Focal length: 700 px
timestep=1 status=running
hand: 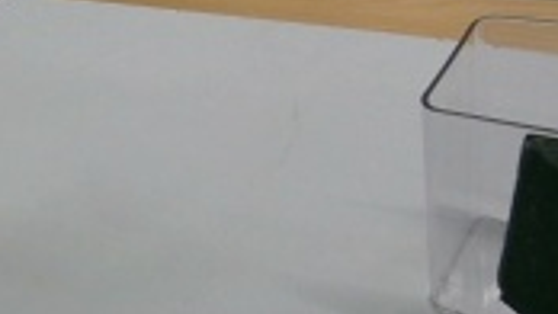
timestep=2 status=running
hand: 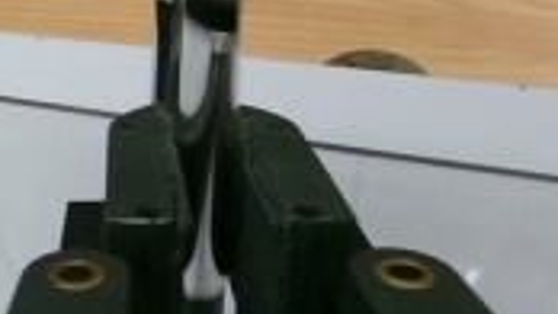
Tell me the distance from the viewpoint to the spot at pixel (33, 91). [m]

Depth: 0.280 m.

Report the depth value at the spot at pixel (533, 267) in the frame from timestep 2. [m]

Close to 0.133 m.

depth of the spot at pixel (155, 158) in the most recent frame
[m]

The spot at pixel (155, 158) in the most recent frame sits about 0.090 m away.

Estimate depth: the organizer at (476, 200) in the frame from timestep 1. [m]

0.249 m, roughly.

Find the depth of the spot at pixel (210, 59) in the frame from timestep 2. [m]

0.089 m.

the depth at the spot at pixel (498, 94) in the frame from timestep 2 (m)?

0.279 m, roughly.

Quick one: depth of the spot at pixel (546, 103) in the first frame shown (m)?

Approximately 0.276 m.

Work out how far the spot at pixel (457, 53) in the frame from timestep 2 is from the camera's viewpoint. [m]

Around 0.327 m.

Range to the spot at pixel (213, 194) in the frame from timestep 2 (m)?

It's about 0.095 m away.

